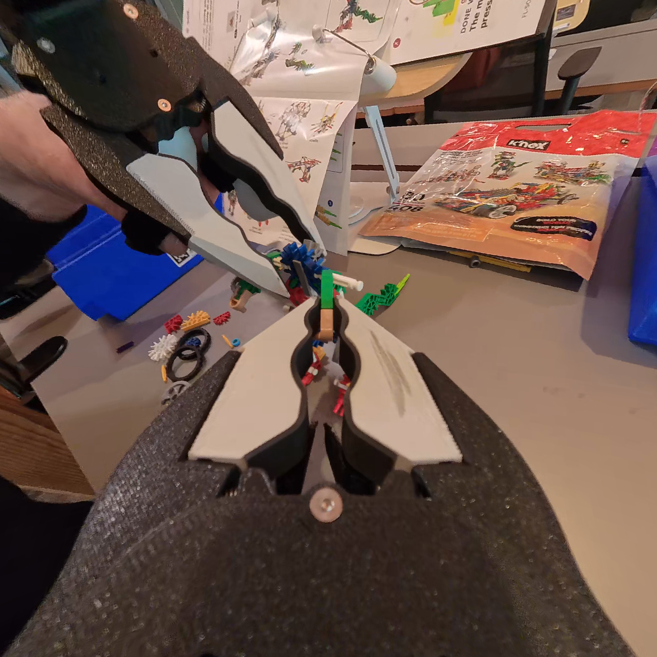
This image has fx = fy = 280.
### How much distance separates the camera from the spot at (x=649, y=580)?
[A] 131 centimetres
[B] 63 centimetres
[C] 30 centimetres
[D] 14 centimetres
D

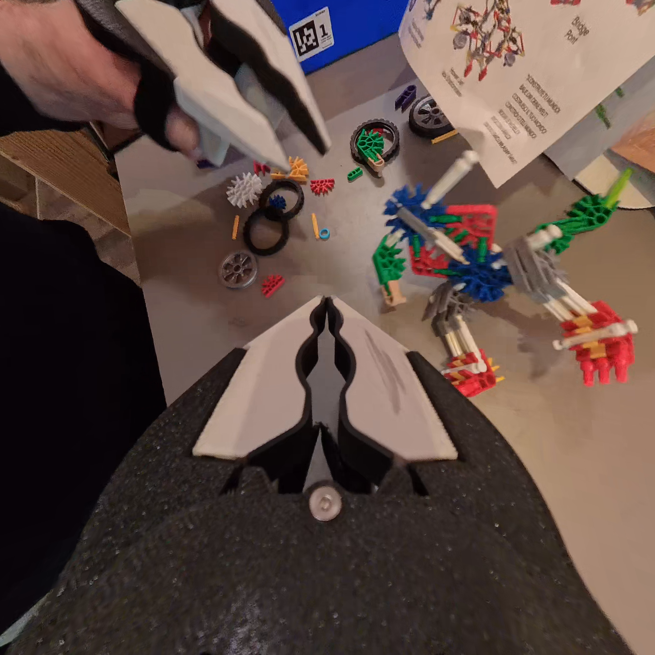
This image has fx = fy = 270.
### How much distance separates the camera from the spot at (x=206, y=199)?
[A] 29 centimetres
[B] 19 centimetres
A

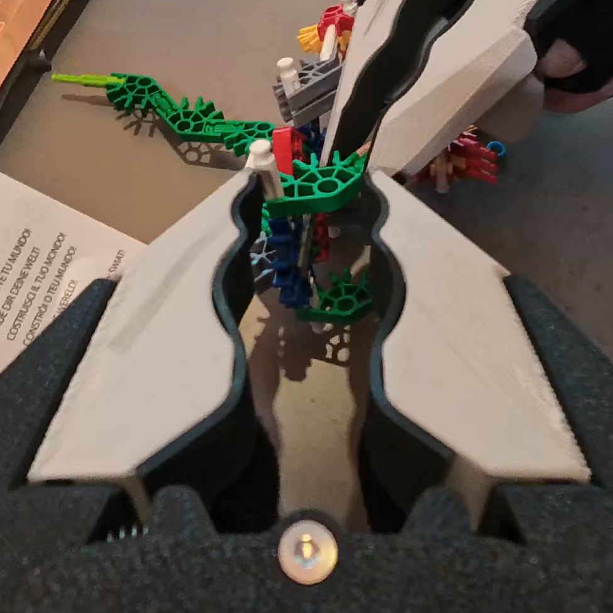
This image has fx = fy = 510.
### How much distance separates the camera from the spot at (x=138, y=280)?
[A] 9 centimetres
[B] 22 centimetres
[C] 14 centimetres
A

